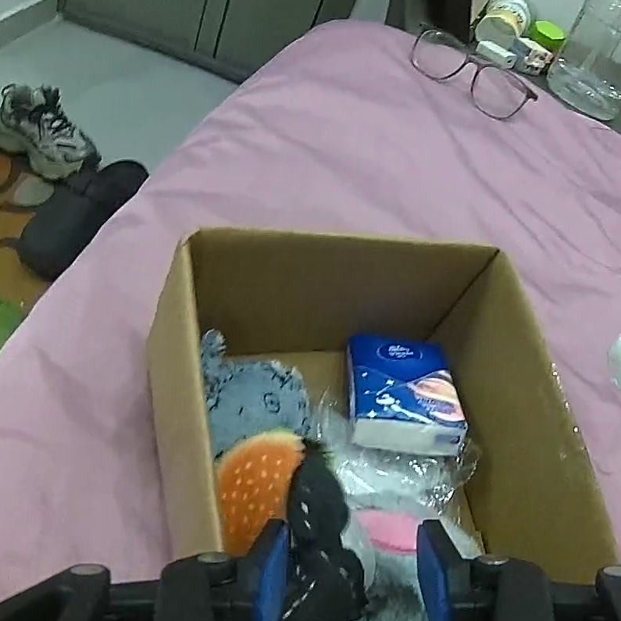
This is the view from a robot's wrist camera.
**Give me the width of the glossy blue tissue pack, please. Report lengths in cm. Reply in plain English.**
Around 5.3 centimeters across.

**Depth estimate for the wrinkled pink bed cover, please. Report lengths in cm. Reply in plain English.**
Maybe 43.3 centimeters.

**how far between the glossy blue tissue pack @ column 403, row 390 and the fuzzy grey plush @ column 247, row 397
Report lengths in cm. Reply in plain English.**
Estimated: 7.3 centimeters.

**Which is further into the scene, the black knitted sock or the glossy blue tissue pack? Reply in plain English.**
The glossy blue tissue pack is further away.

